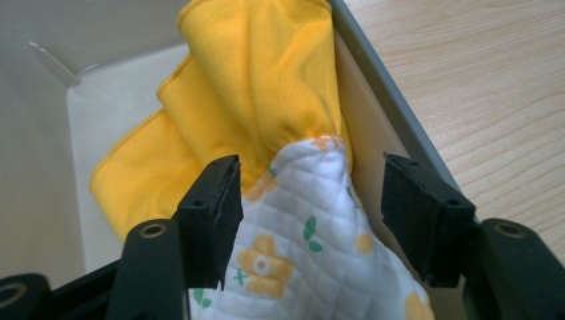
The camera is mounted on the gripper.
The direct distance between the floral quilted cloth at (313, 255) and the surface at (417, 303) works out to 4 centimetres.
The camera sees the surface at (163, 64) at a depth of 23 centimetres.
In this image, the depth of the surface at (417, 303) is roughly 10 centimetres.
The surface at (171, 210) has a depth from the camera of 15 centimetres.
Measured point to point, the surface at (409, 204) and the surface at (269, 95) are 6 centimetres apart.
